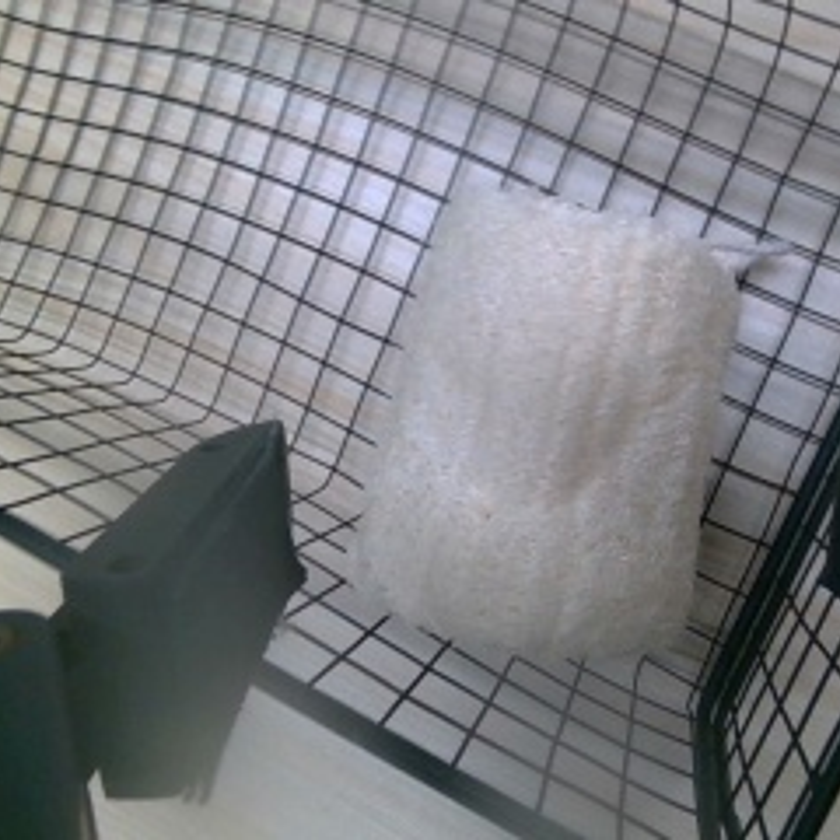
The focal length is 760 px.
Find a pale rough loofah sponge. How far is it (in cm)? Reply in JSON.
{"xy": [537, 470], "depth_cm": 12.4}
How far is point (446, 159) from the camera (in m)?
0.193
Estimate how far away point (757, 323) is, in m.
0.174
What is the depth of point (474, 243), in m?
0.133
